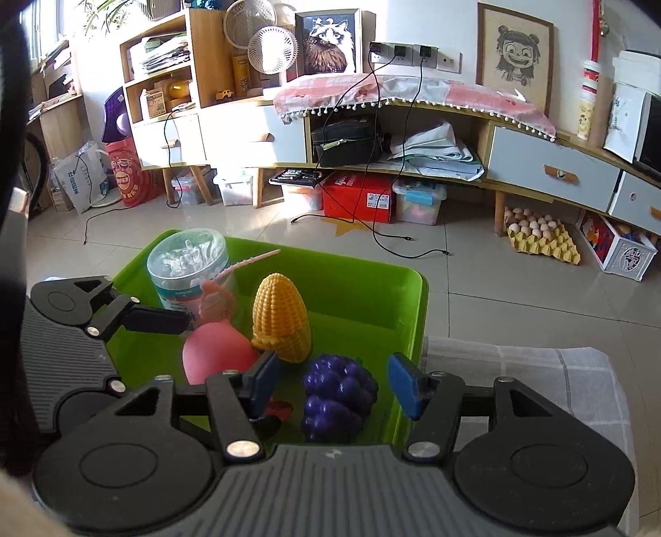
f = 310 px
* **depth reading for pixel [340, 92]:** 76.4 centimetres.
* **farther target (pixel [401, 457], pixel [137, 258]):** Pixel [137, 258].
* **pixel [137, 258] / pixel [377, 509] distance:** 28.4 centimetres.
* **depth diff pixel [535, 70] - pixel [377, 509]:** 65.7 centimetres.
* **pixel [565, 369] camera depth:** 21.6 centimetres.
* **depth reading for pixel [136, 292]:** 24.5 centimetres.
